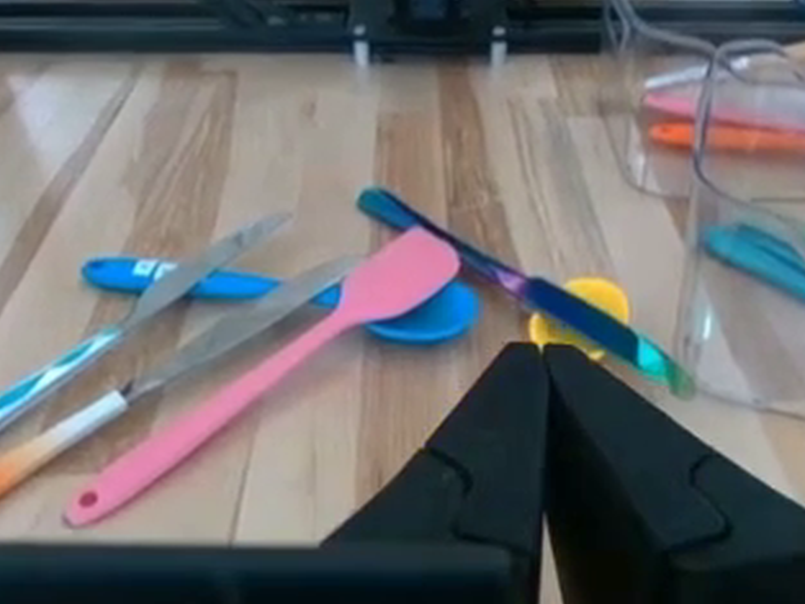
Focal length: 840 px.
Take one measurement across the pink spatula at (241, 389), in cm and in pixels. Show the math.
True size: about 20.4 cm
Endpoints: (65, 515), (444, 245)
Size in the image = sqrt((444 - 65)^2 + (515 - 245)^2) = 465 px
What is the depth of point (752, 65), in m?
0.552
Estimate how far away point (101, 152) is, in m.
0.529
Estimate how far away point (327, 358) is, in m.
0.389
